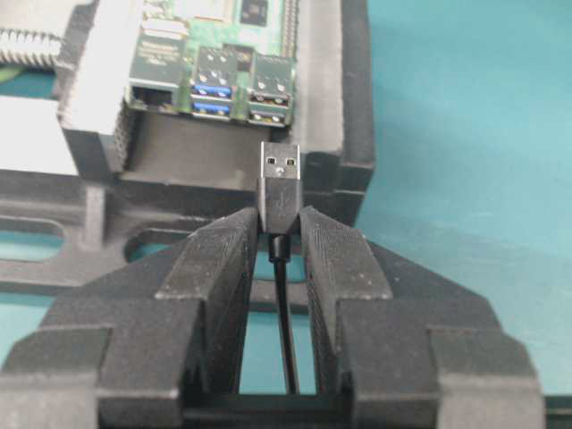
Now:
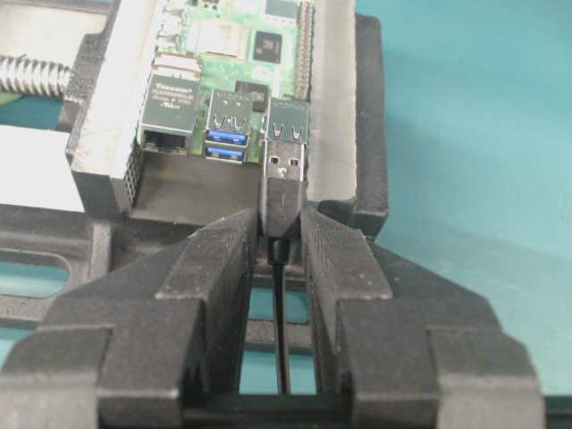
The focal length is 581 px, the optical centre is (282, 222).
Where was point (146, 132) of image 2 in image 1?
[133, 89]
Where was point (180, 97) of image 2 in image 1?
[166, 54]
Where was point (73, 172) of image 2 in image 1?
[64, 129]
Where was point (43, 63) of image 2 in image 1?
[35, 33]
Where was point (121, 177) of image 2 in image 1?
[109, 133]
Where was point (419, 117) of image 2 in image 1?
[409, 86]
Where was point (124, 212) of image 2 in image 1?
[116, 173]
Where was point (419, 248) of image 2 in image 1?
[411, 211]
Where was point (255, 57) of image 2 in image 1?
[241, 21]
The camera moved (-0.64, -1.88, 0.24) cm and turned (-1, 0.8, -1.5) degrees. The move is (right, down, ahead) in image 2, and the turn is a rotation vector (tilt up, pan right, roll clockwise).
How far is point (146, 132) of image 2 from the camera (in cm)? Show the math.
Same point in image 1: (133, 89)
Lens distortion: small
Without the rotation = (133, 89) rotated by (1, -0.8, 1.5) degrees = (127, 74)
Parallax in y = 74 - 132 = -58 px
Pixels from centre = 74 - 222 = -148 px
Depth = (focal length × move down - pixels from centre × move ahead) / parallax = (581 × (-1.88) - (-148) × 0.24) / (-58) = (-1092.28 - (-35.52)) / (-58) = -1056.76 / (-58) = 18.2 cm
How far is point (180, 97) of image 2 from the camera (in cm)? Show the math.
Same point in image 1: (166, 54)
Lens distortion: small
Without the rotation = (166, 54) rotated by (1, -0.8, 1.5) degrees = (162, 39)
Parallax in y = 39 - 97 = -58 px
Pixels from centre = 39 - 222 = -183 px
Depth = (focal length × move down - pixels from centre × move ahead) / parallax = (581 × (-1.88) - (-183) × 0.24) / (-58) = (-1092.28 - (-43.92)) / (-58) = -1048.36 / (-58) = 18.1 cm
